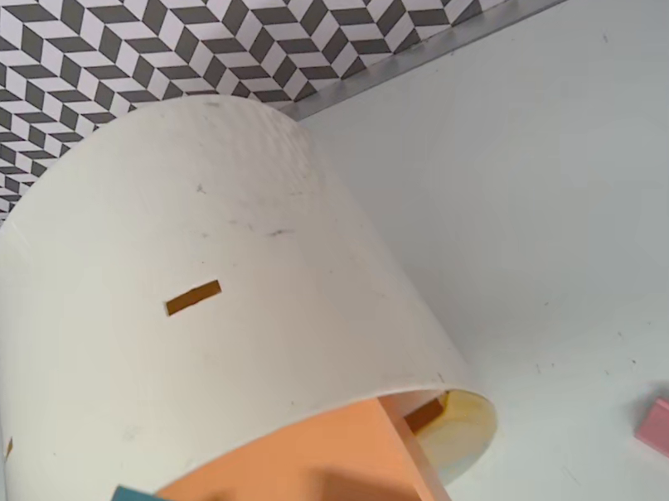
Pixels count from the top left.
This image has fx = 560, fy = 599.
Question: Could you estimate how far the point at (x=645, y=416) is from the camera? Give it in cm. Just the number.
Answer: 35.6

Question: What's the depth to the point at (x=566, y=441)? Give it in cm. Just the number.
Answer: 36.4

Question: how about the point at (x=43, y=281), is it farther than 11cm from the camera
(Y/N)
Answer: Y

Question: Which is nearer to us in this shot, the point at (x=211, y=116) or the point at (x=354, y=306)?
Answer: point at (x=354, y=306)

